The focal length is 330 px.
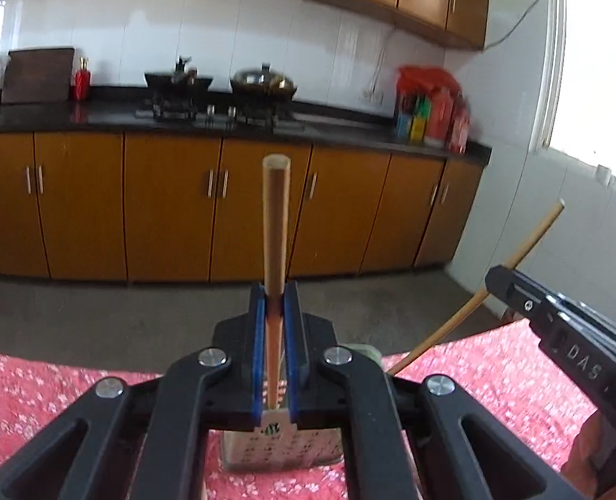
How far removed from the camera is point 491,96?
170.9 centimetres

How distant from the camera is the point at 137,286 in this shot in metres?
1.42

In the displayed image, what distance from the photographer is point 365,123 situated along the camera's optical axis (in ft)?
6.58

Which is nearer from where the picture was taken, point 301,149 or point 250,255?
point 301,149

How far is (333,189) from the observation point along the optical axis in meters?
1.51

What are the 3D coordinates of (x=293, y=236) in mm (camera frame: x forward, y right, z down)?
(1566, -67, -61)

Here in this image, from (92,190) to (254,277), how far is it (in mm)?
850

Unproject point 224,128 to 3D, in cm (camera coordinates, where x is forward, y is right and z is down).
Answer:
(120.5, -32.0, -47.2)

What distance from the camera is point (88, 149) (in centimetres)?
100.9

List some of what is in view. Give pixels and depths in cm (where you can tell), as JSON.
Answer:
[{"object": "perforated metal utensil holder", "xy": [281, 451], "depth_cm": 27.6}, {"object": "stove", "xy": [216, 112], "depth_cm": 130.7}, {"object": "wooden chopstick", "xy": [276, 226]}, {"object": "grey floor", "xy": [85, 313], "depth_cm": 116.4}]

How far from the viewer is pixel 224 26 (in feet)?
4.67

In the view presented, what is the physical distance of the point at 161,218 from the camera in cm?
127.3

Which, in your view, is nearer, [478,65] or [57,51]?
[57,51]

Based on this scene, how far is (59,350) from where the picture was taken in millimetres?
954

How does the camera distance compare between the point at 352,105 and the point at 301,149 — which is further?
the point at 352,105

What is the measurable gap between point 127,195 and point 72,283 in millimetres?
567

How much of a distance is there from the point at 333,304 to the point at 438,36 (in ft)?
5.77

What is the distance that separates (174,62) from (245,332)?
5.869 ft
